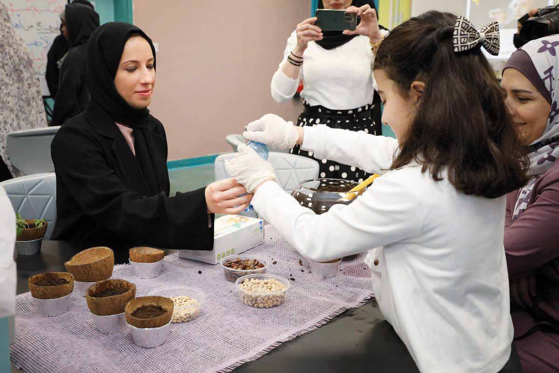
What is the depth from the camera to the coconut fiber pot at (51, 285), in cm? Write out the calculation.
Opposite edges: (28, 286), (73, 284)
True size parallel to the image plane: about 9.7 cm
Size in pixels = sqrt((73 - 28)^2 + (286 - 284)^2) = 45 px
Focal length: about 480 px
Distance from the camera = focal length * true size / size in pixels = 480 * 9.7 / 45 = 103.5 cm
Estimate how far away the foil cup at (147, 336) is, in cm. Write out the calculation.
Opposite edges: (128, 325), (171, 323)
True size parallel to the image plane: about 8.1 cm
Size in pixels = sqrt((171 - 128)^2 + (325 - 323)^2) = 43 px
Distance from the camera = focal length * true size / size in pixels = 480 * 8.1 / 43 = 90.4 cm
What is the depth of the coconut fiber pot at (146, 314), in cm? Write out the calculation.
Opposite edges: (124, 312), (173, 312)
True size parallel to the image plane: about 9.4 cm
Size in pixels = 173 - 124 = 49 px
Distance from the camera = focal length * true size / size in pixels = 480 * 9.4 / 49 = 92.1 cm
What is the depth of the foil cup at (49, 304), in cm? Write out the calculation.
Opposite edges: (34, 302), (70, 299)
True size parallel to the image plane: about 7.8 cm
Size in pixels = sqrt((70 - 34)^2 + (302 - 299)^2) = 36 px
Distance from the camera = focal length * true size / size in pixels = 480 * 7.8 / 36 = 104.0 cm
